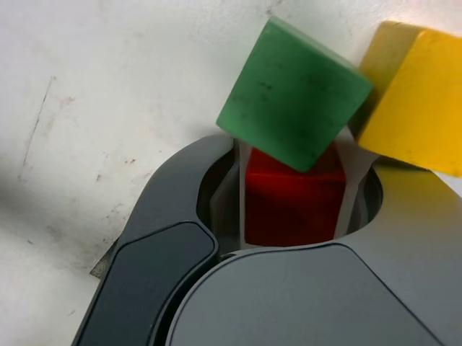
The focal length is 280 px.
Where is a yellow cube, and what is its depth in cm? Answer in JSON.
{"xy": [411, 63], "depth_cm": 7.7}
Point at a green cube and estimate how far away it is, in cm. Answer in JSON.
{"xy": [297, 91], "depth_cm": 8.6}
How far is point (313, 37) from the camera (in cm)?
11.4
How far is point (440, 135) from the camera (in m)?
0.08
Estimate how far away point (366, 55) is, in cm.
11.1
